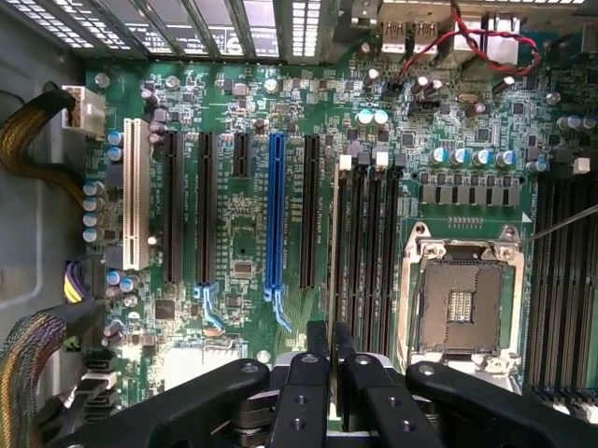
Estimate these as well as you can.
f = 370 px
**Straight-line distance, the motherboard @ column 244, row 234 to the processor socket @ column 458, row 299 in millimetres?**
137 mm

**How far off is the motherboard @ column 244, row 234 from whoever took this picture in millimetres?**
221 mm

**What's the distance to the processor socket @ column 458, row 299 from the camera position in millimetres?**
225 mm

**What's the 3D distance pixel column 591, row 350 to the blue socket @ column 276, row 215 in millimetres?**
216 mm

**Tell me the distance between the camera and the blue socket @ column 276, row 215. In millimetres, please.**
215 mm

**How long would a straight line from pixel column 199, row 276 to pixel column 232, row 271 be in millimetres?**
20 mm

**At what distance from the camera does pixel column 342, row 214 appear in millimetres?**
218 mm

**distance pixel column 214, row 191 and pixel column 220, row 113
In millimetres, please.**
47 mm

